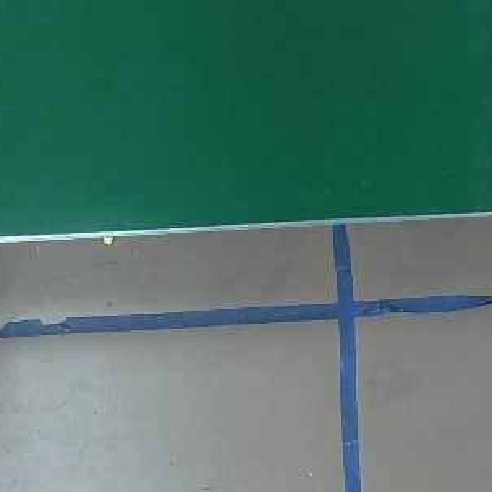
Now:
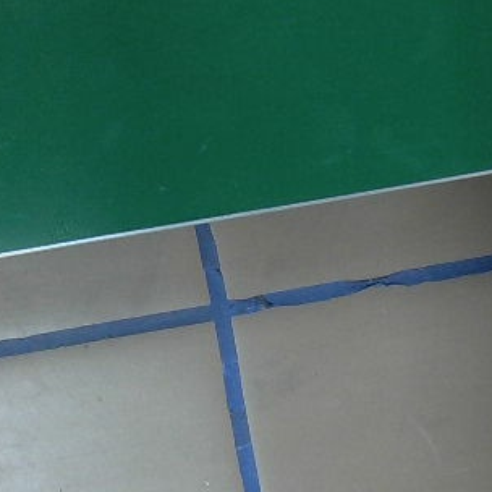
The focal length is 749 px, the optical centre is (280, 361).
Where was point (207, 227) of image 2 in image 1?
[343, 228]
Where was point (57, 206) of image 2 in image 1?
[231, 190]
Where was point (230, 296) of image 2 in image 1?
[357, 298]
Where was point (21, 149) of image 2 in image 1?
[206, 134]
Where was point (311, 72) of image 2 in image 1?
[483, 94]
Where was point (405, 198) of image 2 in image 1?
out of view
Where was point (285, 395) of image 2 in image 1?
[396, 398]
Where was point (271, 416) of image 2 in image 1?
[380, 416]
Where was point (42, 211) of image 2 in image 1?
[217, 193]
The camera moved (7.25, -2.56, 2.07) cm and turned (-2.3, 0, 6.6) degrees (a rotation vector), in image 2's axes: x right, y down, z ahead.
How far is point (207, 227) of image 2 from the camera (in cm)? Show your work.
Same point in image 1: (343, 228)
Lens distortion: small
Without the rotation = (343, 228) rotated by (2.3, 0, -6.6) degrees = (326, 190)
Disparity in x = 326 − 207 = 119 px
Pixels from centre = 326 − 280 = 46 px
Depth = (focal length × move right − pixels from centre × move ahead) ÷ disparity = (749 × 7.25 − 46 × 2.07) ÷ 119 = (5430.25 − 95.22) ÷ 119 = 5335.03 ÷ 119 = 44.8 cm
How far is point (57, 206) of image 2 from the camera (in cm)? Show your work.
Same point in image 1: (231, 190)
Lens distortion: small
Without the rotation = (231, 190) rotated by (2.3, 0, -6.6) degrees = (209, 165)
Disparity in x = 209 − 57 = 152 px
Pixels from centre = 209 − 280 = -71 px
Depth = (focal length × move right − pixels from centre × move ahead) ÷ disparity = (749 × 7.25 − (-71) × 2.07) ÷ 152 = (5430.25 − (-146.97)) ÷ 152 = 5577.22 ÷ 152 = 36.7 cm
